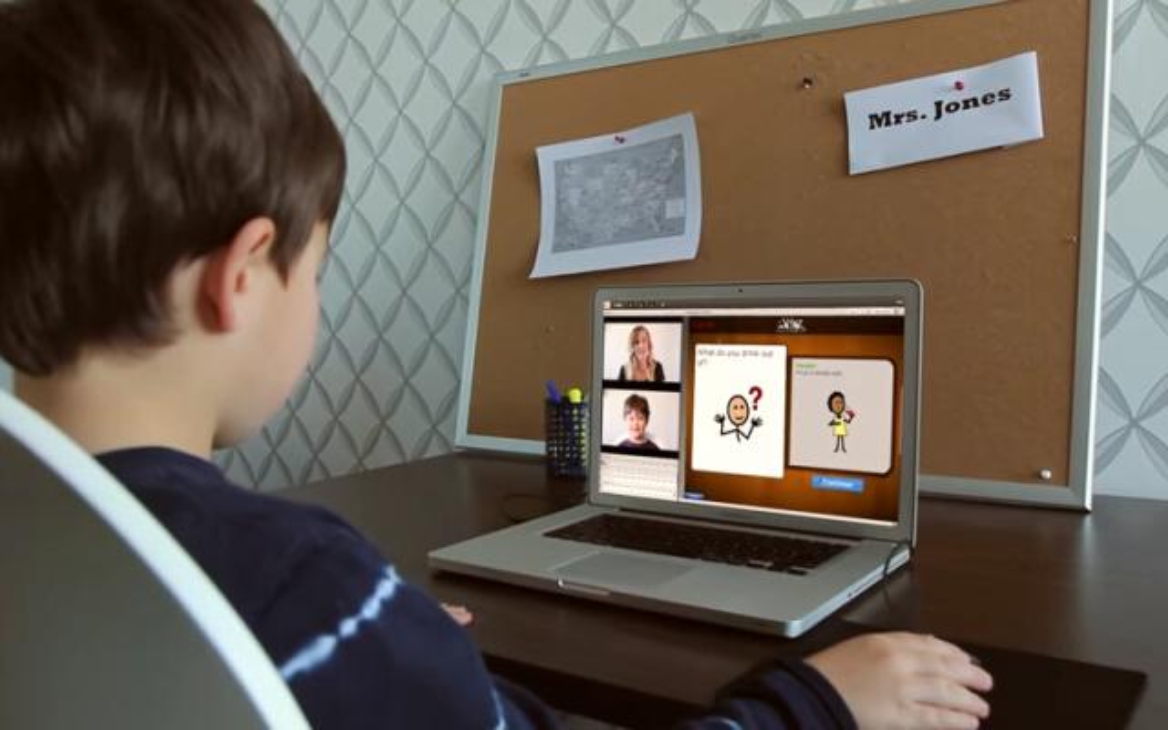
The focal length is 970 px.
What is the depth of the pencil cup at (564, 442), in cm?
117.9
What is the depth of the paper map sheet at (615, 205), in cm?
128.9
